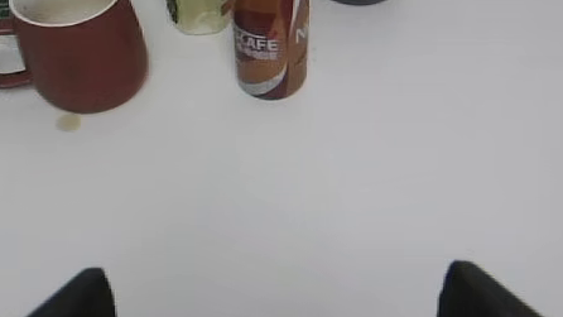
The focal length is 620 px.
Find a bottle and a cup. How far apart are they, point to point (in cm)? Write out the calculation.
Bottle: at (273, 6), depth ≈ 41.1 cm
Cup: at (73, 24), depth ≈ 40.6 cm
Gap in the image plane ≈ 13.0 cm
Depth gap = 41.1 - 40.6 = 0.5 cm
Straight-line distance = √(gap in the image plane² + depth gap²) = √(13.0² + 0.5²) = 13.0 cm
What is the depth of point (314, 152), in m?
0.440
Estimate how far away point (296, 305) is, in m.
0.367
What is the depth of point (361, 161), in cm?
43.3
